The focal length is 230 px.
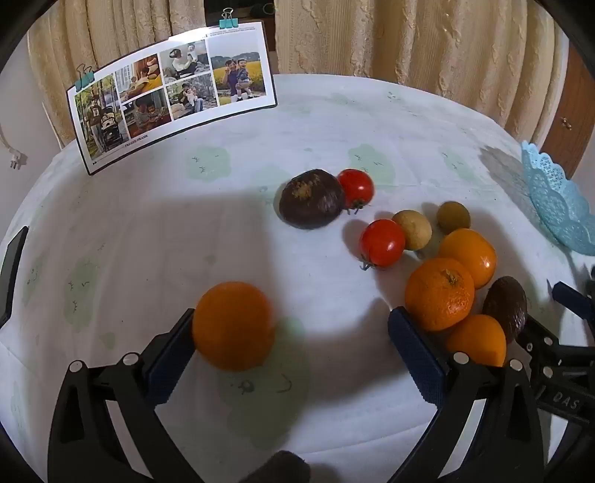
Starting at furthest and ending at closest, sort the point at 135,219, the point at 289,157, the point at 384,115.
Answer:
the point at 384,115
the point at 289,157
the point at 135,219

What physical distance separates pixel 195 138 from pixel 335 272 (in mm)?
230

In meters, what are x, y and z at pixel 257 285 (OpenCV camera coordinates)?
(-0.021, 0.023, 0.126)

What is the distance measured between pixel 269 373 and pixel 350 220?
0.361ft

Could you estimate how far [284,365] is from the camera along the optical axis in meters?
0.100

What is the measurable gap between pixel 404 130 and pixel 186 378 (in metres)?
0.334

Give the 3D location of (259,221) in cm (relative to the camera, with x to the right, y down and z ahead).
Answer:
(-2.4, -1.6, 15.5)

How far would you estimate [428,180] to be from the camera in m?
0.186

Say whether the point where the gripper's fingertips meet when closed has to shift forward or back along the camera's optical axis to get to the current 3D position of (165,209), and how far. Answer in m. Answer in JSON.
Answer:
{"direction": "forward", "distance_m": 0.035}

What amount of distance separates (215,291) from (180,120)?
26.9cm

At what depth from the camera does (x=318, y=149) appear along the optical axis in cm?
21.0

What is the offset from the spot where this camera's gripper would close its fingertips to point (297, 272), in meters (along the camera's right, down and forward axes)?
(0.002, -0.019, 0.001)

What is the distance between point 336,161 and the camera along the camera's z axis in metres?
0.199

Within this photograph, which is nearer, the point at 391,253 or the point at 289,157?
the point at 391,253

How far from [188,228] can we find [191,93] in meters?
0.214

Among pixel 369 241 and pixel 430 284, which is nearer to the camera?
pixel 430 284

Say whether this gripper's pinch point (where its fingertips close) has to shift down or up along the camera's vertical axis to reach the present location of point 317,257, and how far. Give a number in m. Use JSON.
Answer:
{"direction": "up", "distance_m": 0.027}

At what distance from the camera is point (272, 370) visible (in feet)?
0.323

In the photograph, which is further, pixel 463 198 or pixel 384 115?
pixel 384 115

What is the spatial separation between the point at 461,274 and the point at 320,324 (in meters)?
0.077

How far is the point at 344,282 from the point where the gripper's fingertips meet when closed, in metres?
0.031

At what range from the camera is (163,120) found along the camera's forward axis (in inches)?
9.25

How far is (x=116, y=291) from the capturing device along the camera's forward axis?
0.396 feet

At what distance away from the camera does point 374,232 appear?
12.3 centimetres

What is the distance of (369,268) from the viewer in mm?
132

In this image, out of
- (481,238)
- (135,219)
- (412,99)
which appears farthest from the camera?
(412,99)

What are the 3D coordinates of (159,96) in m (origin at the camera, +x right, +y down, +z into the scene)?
(-0.178, -0.196, 0.213)
